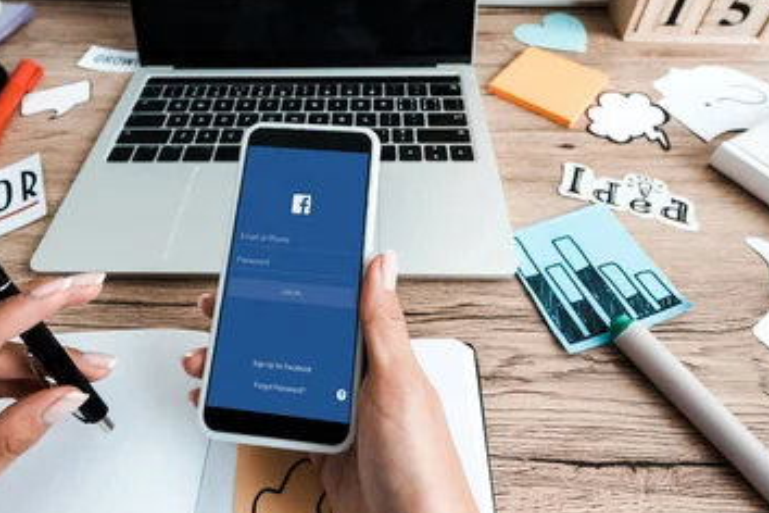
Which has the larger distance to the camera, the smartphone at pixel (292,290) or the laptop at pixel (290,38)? The laptop
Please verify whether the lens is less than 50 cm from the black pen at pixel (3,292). Yes
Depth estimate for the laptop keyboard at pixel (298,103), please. 44.9 cm
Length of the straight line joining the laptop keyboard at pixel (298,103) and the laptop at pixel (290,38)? 5.7 cm
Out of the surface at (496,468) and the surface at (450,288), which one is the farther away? The surface at (450,288)
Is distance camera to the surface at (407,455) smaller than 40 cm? Yes
